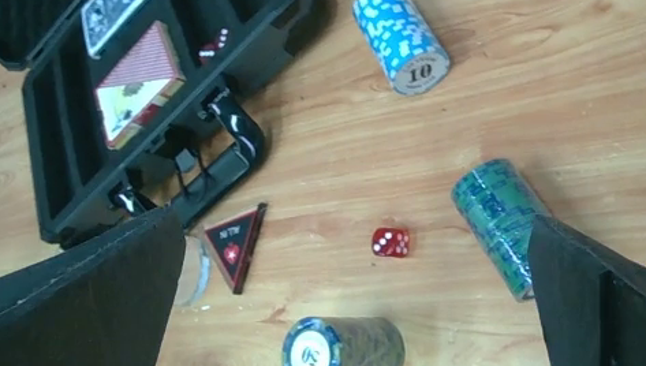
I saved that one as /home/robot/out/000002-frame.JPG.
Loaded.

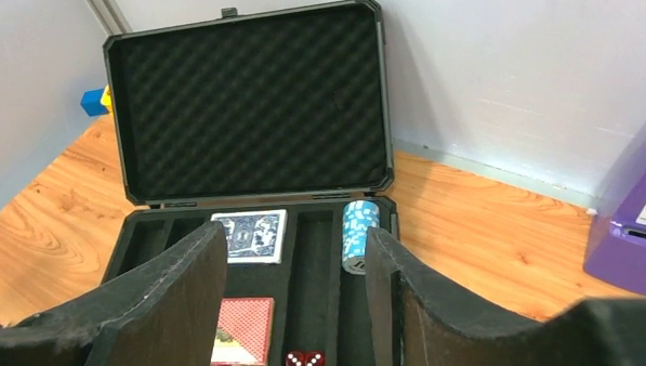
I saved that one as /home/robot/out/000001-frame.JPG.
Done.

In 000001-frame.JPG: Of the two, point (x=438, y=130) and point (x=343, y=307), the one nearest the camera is point (x=343, y=307).
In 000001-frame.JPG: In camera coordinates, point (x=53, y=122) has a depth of 77.4 cm.
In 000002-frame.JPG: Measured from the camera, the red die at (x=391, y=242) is 36.0 cm away.
